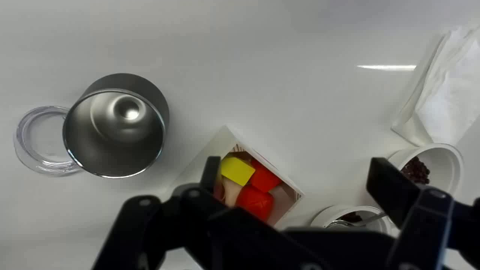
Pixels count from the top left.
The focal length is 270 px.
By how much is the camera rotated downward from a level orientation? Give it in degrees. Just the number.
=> 66
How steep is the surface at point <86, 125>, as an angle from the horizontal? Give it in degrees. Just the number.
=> 87
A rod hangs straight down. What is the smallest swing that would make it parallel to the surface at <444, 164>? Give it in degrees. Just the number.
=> 34
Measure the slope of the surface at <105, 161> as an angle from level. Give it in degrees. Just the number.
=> 89
